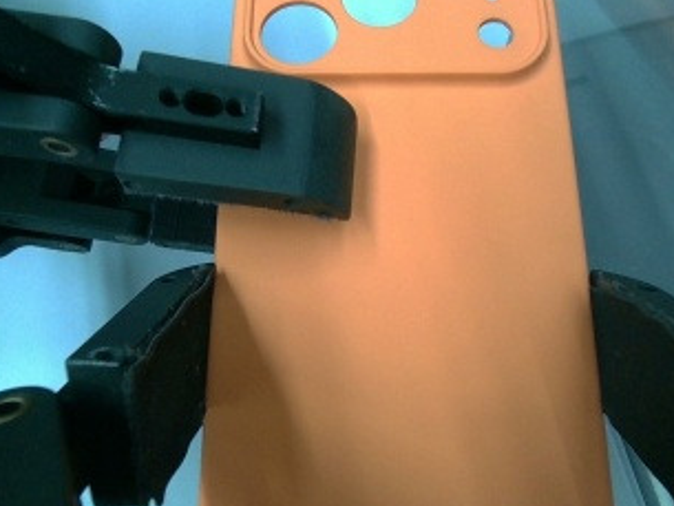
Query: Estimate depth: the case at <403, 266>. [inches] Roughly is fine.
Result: ~3 in
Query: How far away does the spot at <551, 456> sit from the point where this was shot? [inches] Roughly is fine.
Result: ~3 in
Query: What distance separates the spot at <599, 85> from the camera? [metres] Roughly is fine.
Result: ~0.18 m
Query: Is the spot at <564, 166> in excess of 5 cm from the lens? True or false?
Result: True
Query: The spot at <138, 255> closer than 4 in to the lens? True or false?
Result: False
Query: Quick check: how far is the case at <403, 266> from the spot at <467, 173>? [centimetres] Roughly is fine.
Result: ~2 cm
